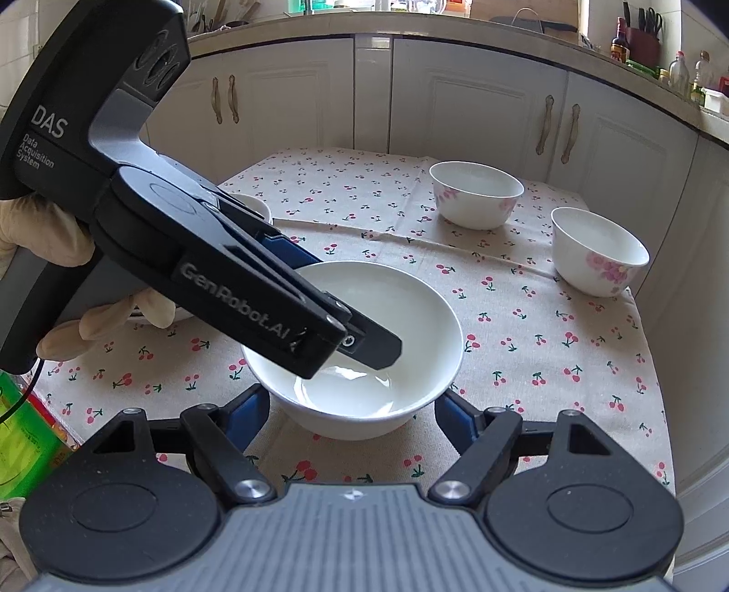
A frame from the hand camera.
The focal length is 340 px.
Checking: how far is the spot at pixel (433,326) from my camera right now?
=> 16.8 cm
Is the gap between the camera and the cherry-print cloth at (524,346) smaller than 10 cm? Write "none" for anything that's not in the picture.
=> no
Determine whether the spot at pixel (228,150) or the spot at pixel (507,424) is closer to the camera.
=> the spot at pixel (507,424)
Quick one: depth of the plain white bowl at (361,399)? Write "none" for anything that's not in the picture.
=> 16.9 cm
